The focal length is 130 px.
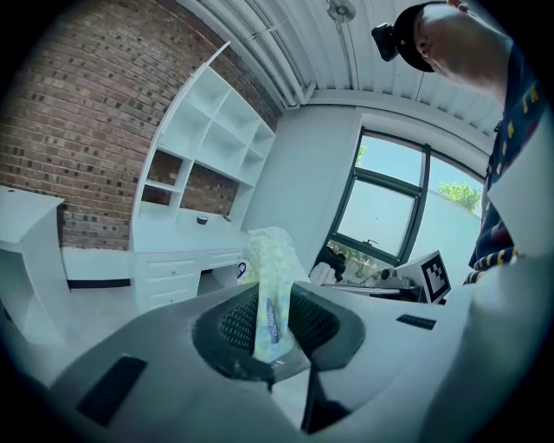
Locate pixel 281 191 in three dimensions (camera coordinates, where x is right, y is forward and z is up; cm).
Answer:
(6.8, 154.9, 32.8)

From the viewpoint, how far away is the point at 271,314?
8.9cm

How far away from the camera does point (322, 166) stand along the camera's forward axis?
4.521ft

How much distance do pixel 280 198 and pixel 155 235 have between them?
1.26 metres

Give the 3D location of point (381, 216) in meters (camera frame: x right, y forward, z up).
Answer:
(1.249, 1.310, 0.025)

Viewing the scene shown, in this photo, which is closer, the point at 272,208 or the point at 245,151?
the point at 245,151

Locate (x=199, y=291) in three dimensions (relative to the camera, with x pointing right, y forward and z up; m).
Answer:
(-0.840, 1.209, -0.797)

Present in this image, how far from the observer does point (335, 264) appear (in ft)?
4.41

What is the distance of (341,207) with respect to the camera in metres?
1.49

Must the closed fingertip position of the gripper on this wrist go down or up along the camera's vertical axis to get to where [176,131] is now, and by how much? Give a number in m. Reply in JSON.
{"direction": "up", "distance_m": 0.737}

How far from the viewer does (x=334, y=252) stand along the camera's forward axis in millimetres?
1501

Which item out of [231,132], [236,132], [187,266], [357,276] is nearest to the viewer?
[187,266]

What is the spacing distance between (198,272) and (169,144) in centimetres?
98.7

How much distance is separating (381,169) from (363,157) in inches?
10.51

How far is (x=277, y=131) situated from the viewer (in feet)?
5.57

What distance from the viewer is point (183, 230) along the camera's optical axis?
2.717ft

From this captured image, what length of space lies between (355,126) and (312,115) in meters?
0.62

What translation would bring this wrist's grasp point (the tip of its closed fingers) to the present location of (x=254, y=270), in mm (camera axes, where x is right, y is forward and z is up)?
(-28, 2, 7)

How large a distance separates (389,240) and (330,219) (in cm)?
81.5

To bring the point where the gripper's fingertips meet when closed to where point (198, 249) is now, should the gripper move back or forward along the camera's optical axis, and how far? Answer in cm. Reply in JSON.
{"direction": "forward", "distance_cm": 60.0}

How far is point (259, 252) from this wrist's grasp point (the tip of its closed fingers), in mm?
34

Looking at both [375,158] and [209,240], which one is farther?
[375,158]

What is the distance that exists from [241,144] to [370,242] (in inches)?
70.04

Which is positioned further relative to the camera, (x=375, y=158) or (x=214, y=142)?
(x=375, y=158)

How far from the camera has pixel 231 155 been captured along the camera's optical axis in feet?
3.93

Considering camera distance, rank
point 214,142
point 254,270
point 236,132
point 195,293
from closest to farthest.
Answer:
point 254,270
point 195,293
point 214,142
point 236,132

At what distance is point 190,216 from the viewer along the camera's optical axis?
1085 millimetres
